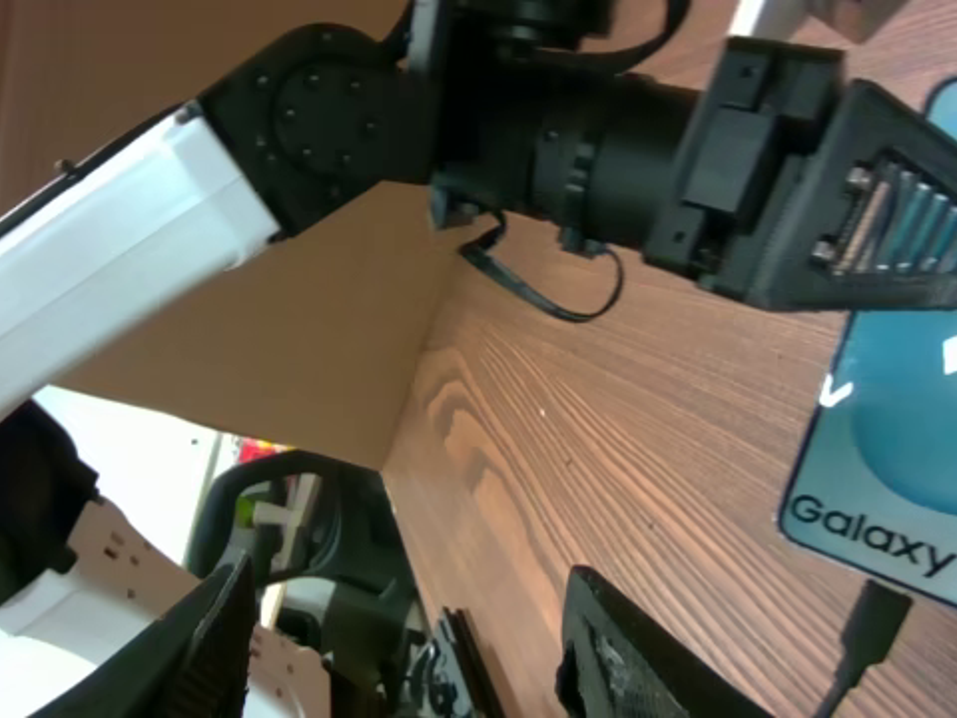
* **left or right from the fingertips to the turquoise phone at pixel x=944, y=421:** Right.
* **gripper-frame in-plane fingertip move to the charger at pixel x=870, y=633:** Right: 15.5 centimeters; down: 10.3 centimeters.
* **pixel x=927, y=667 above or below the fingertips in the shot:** Below.
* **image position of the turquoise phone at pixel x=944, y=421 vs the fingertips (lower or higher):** Higher.
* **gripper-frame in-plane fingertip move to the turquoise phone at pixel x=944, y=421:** Right: 15.1 centimeters; down: 2.1 centimeters.
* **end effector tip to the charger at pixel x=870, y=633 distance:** 20.5 centimeters.
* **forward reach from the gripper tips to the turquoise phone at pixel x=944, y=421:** 8.7 centimeters.
